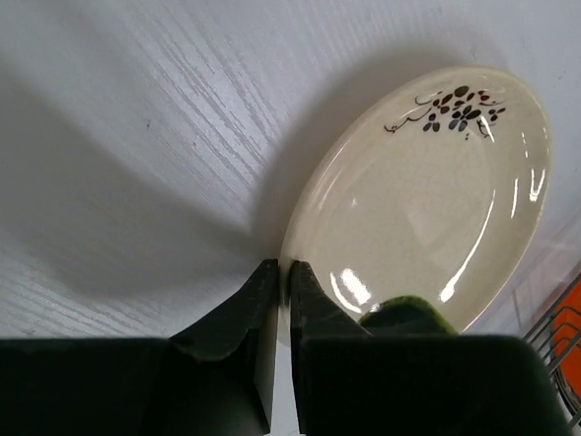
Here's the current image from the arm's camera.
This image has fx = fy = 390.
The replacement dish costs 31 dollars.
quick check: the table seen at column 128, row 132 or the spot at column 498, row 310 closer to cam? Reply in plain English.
Between the table seen at column 128, row 132 and the spot at column 498, row 310, the one that comes first in depth is the table seen at column 128, row 132.
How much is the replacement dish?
The replacement dish costs 31 dollars.
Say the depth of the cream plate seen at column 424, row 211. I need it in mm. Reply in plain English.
Looking through the camera, the cream plate seen at column 424, row 211 is about 179 mm away.
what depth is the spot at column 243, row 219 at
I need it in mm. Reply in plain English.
The spot at column 243, row 219 appears at a camera distance of 136 mm.
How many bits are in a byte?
Eight bits
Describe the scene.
A dark gripper is at the rim of a glossy cream plate with a dark floral design, above a pale surface with a faint grain. Something green shows at the plate's lower edge, partly hidden by the gripper. At the right edge there is a wire rack or basket with something orange beside it.
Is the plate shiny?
Yes, it's glossy.
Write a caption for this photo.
A black gripper closes in on the rim of a cream plate decorated with dark flowers.
